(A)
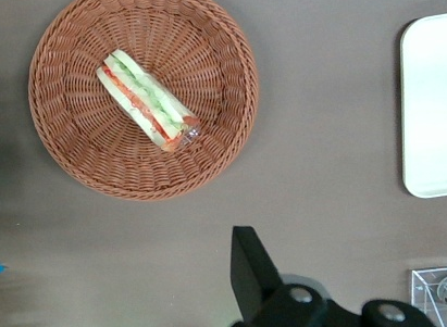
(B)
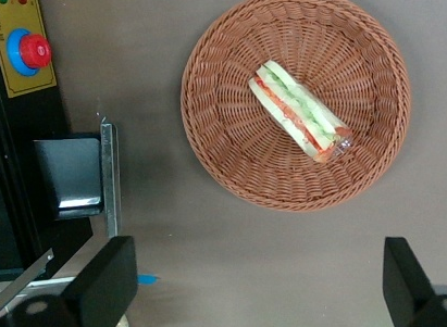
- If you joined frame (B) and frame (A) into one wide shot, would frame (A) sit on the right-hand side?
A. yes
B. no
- A.
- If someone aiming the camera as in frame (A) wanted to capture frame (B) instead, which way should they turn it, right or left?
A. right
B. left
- B.
